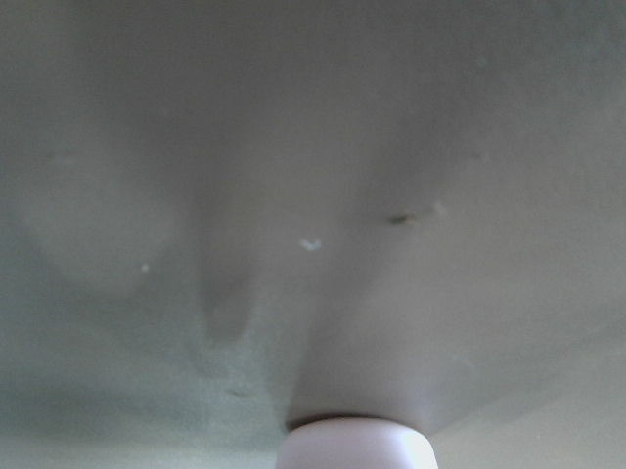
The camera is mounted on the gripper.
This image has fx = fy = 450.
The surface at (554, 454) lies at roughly 0.188 m from the camera.
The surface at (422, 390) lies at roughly 0.136 m from the camera.
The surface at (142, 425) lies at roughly 0.173 m from the camera.
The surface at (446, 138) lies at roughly 0.062 m from the camera.
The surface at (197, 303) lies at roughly 0.100 m from the camera.
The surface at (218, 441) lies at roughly 0.187 m from the camera.
